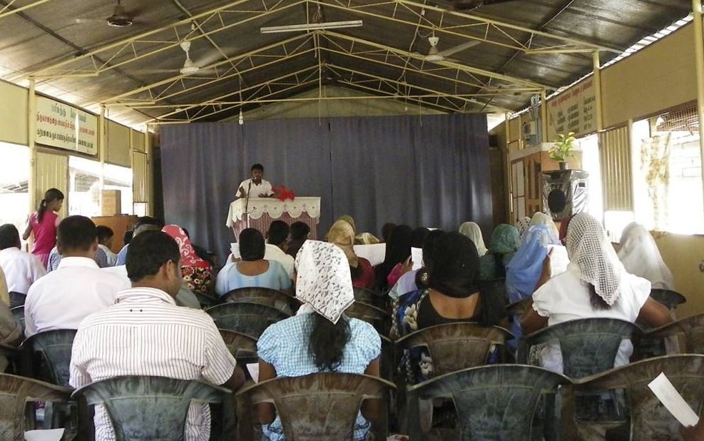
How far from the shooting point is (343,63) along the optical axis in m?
14.1

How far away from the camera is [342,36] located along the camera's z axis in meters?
11.6

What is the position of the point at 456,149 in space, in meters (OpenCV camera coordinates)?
(2.00, -1.35, 13.22)

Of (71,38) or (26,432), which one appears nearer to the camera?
(26,432)

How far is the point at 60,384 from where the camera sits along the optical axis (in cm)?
289

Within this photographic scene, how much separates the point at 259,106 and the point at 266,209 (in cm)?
684

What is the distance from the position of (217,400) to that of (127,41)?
26.4 ft

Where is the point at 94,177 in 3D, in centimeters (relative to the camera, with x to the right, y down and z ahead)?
(-433, -73, 1167)

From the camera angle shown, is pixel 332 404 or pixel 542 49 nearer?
pixel 332 404

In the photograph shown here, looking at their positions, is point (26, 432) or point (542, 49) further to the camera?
point (542, 49)

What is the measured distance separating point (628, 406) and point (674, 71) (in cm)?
542

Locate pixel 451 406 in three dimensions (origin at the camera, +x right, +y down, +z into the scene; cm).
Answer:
(37, 70, 261)

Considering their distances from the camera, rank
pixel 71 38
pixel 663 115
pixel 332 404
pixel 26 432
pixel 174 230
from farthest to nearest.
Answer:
pixel 71 38, pixel 663 115, pixel 174 230, pixel 26 432, pixel 332 404

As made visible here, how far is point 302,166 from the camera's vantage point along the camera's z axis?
13.2 meters

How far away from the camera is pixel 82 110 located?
1109 centimetres

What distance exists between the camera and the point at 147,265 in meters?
2.22

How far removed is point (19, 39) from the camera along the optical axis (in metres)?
7.95

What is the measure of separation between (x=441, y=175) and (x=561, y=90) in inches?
126

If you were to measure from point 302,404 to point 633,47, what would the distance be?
25.3 ft

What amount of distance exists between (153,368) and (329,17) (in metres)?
10.1

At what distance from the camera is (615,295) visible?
112 inches

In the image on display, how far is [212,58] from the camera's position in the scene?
456 inches

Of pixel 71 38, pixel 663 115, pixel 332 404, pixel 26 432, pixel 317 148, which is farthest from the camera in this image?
pixel 317 148
